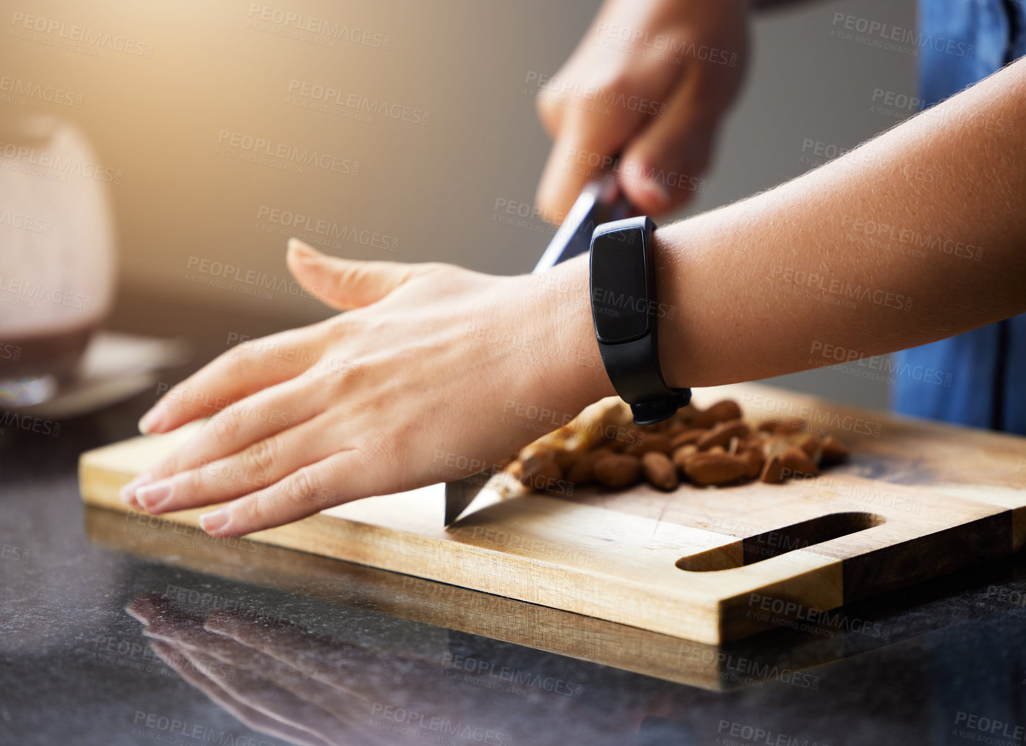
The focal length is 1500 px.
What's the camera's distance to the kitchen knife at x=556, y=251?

24.1 inches.

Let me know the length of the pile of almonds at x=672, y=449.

5.3 inches.

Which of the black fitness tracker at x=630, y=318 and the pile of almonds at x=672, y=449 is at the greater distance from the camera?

The pile of almonds.

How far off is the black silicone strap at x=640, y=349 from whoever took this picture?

19.9 inches.

